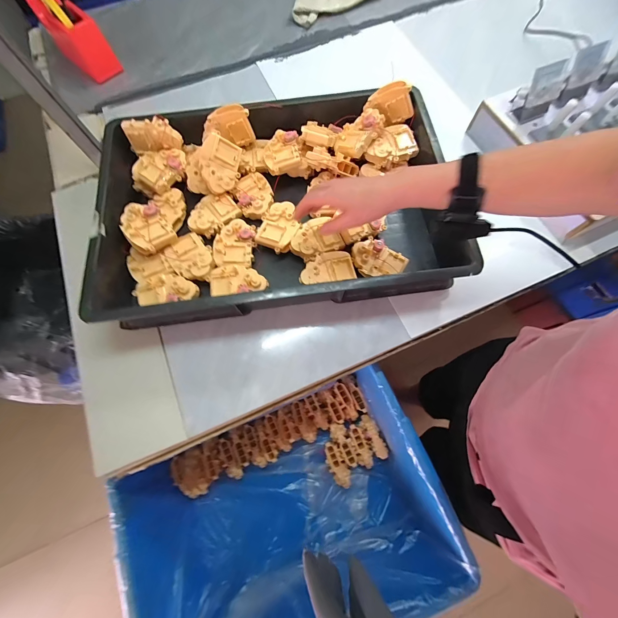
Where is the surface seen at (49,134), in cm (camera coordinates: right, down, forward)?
(-62.2, -41.9, 65.5)

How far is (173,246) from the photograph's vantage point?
49.3 cm

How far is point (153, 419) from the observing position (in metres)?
0.435

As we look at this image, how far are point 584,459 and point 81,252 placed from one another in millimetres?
788

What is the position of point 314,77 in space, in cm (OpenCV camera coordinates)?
(1.7, -65.8, 77.6)

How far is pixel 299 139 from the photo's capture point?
53.5 centimetres

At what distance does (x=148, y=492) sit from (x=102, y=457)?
177mm

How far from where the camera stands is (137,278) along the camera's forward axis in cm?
47.3

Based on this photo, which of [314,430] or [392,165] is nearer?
[392,165]

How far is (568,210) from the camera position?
293 mm

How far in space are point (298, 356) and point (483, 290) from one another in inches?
15.62

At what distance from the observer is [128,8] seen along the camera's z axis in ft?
2.444

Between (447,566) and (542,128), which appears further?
(542,128)

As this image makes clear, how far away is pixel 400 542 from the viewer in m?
0.501

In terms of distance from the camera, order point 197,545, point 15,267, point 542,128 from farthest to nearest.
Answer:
1. point 15,267
2. point 197,545
3. point 542,128

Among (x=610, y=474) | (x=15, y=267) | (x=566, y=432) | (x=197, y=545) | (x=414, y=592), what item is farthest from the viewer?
(x=15, y=267)

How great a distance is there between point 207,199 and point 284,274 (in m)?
0.212

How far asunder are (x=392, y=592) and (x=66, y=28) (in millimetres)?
1303

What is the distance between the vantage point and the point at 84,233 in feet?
1.872

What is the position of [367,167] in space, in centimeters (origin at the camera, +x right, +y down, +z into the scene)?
(11.7, -28.1, 54.1)

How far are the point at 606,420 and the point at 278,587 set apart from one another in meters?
0.586

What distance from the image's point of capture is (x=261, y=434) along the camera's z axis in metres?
0.640

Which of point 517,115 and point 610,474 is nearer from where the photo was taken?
point 610,474
